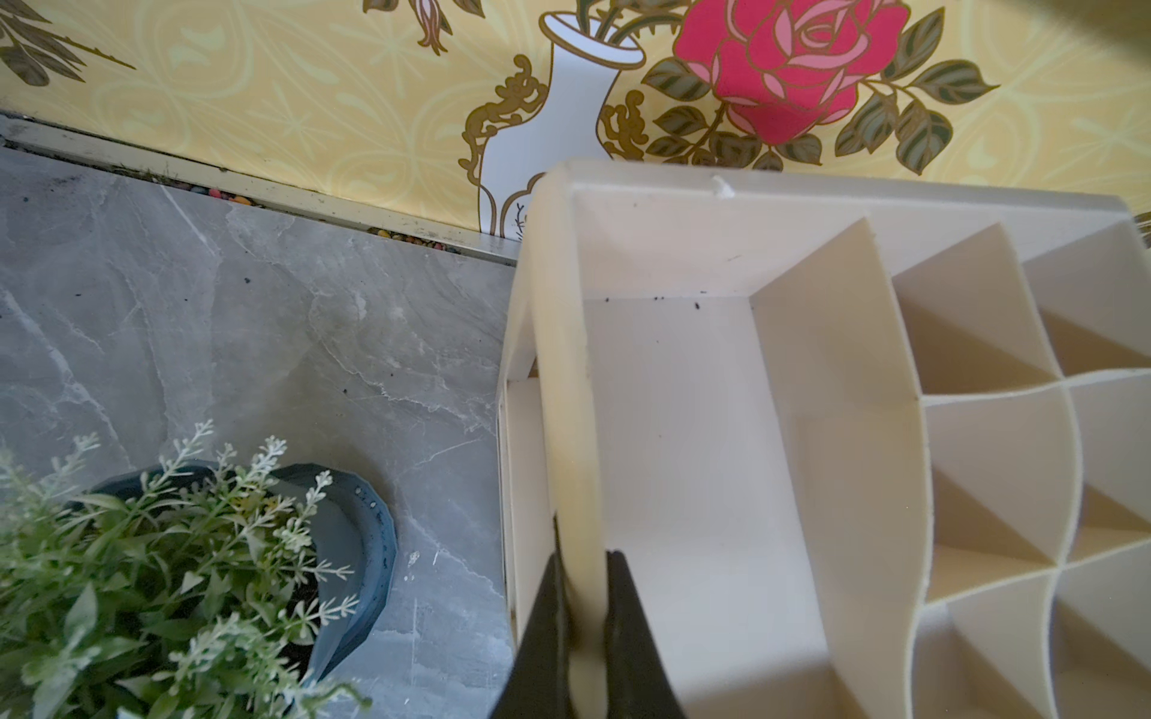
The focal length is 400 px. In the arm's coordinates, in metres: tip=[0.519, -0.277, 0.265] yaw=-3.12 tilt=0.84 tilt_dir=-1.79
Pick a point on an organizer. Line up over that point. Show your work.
Organizer: pixel (564, 374)
Where the gripper would land: (579, 575)
Gap right in the picture: about -0.008 m
Gap up in the picture: about 0.040 m
Picture right, in the arm's axes = (cos(yaw), sin(yaw)) = (cos(-3.12), sin(-3.12)) = (-1.000, -0.022)
Picture up, in the arm's axes = (-sin(yaw), cos(yaw)) = (0.022, -1.000)
Move = gap right * picture right + gap up * picture up = -0.008 * (-1.000, -0.022) + 0.040 * (0.022, -1.000) = (0.009, -0.040) m
New position = tip + move = (0.519, -0.277) + (0.009, -0.040) = (0.528, -0.317) m
Length of the move = sqrt(0.009^2 + (-0.040)^2) = 0.041 m
Lined up to begin with (within 0.02 m)? 0.041 >= 0.02, so no
